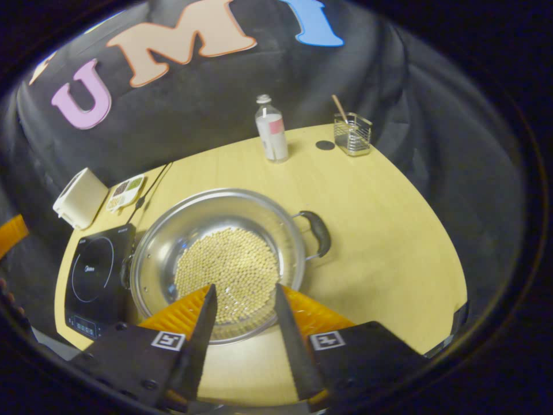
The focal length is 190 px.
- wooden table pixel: 385,242
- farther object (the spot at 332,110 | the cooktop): spot at 332,110
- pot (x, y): 218,259
